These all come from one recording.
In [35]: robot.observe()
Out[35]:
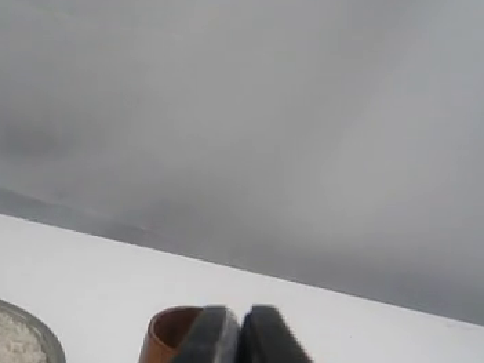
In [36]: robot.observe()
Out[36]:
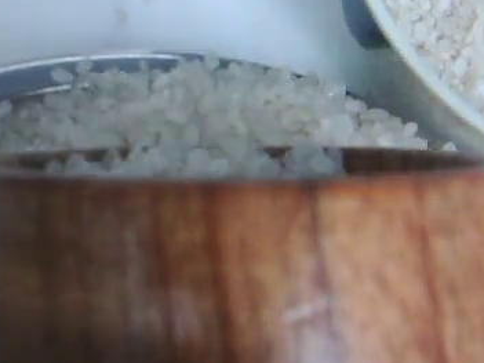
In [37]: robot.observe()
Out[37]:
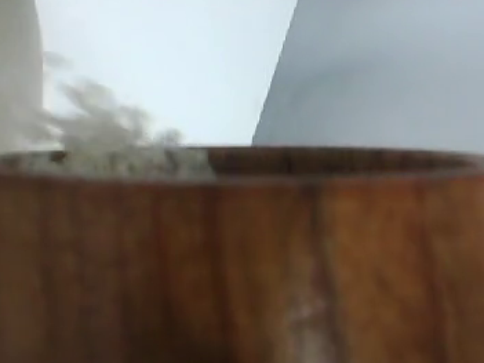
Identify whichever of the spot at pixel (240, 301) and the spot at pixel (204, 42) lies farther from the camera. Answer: spot at pixel (204, 42)
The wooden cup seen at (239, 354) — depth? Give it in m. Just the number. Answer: 0.064
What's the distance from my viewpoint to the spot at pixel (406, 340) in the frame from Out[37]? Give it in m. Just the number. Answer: 0.068
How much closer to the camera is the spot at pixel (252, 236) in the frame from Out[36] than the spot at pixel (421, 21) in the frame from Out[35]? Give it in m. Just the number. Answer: 0.679
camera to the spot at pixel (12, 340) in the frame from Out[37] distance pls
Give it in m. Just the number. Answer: 0.069
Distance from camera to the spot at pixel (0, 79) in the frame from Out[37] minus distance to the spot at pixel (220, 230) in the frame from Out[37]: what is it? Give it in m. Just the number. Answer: 0.118
